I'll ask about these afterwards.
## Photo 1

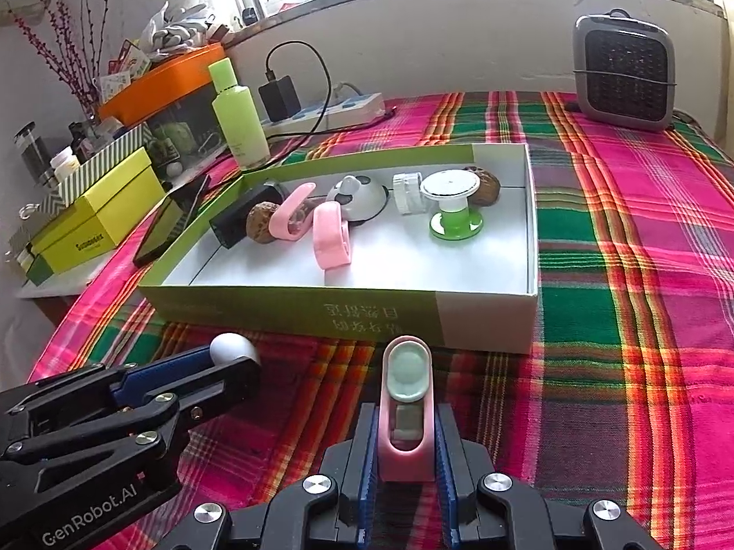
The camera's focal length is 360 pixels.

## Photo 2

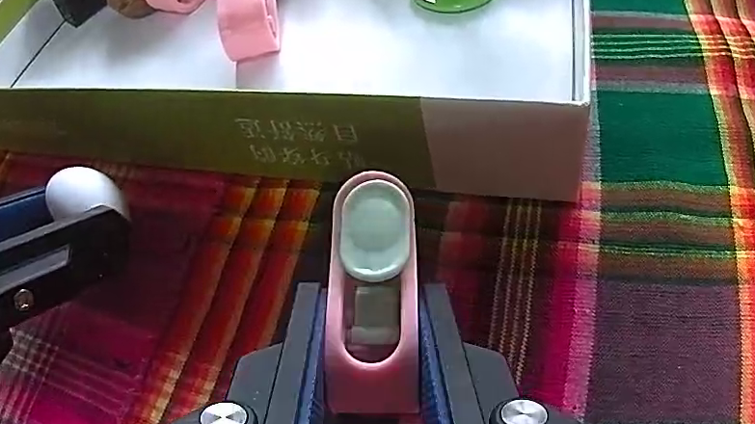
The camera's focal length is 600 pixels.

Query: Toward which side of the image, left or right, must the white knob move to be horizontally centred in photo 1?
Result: Right
